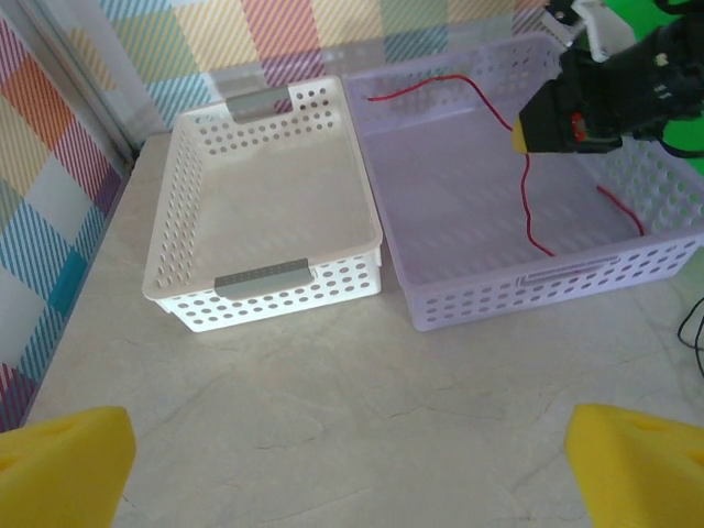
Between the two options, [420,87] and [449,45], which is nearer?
[420,87]

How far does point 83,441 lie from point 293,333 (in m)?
0.33

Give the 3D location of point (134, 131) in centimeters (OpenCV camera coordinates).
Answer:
(-33.5, -21.3, 68.0)

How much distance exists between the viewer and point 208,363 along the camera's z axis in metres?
0.41

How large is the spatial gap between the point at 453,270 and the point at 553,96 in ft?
0.56

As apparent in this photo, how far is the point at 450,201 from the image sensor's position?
0.48 metres

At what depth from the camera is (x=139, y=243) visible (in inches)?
20.63

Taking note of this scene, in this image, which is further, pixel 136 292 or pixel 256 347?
pixel 136 292

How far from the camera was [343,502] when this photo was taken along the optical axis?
1.031 feet

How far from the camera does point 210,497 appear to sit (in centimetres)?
33.1

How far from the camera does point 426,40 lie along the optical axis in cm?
59.4

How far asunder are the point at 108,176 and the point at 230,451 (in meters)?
0.51

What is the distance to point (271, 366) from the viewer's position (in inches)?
15.43

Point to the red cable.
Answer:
(526, 209)

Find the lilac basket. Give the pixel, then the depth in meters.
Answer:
[484,297], 0.349 meters

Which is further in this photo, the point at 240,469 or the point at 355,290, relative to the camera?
the point at 355,290

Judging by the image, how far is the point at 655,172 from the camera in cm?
37.8

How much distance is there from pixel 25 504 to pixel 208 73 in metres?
0.65

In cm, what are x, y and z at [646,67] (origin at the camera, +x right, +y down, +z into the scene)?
(19.5, -12.9, 27.8)
